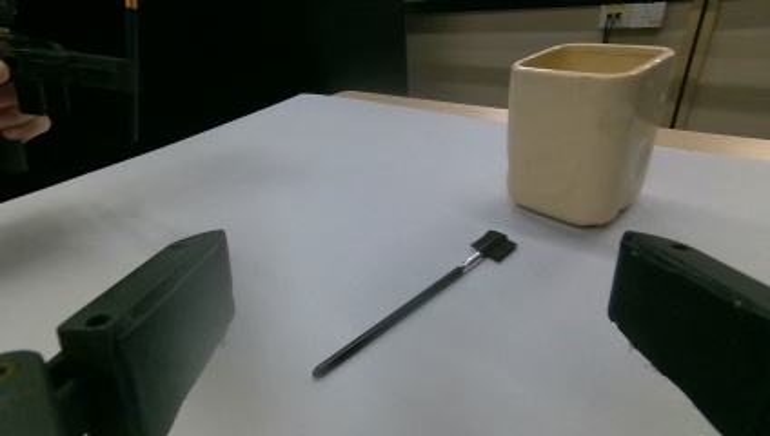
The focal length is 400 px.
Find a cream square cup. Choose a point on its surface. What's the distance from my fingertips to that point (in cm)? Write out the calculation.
Where the fingertips would meet: pixel (415, 240), depth ≈ 11.2 cm
Cream square cup: pixel (589, 88), depth ≈ 23.1 cm
Forward = object depth − fingertip depth = 23.1 − 11.2 = 11.9 cm
Right of the fingertips ≈ 11.2 cm
Down from the fingertips ≈ -8.3 cm
Distance = √(forward² + right² + down²) = √(11.9² + 11.2² + (-8.3)²) = 18.3 cm
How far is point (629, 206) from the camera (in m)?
0.301
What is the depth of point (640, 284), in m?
0.079
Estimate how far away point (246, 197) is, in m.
0.398
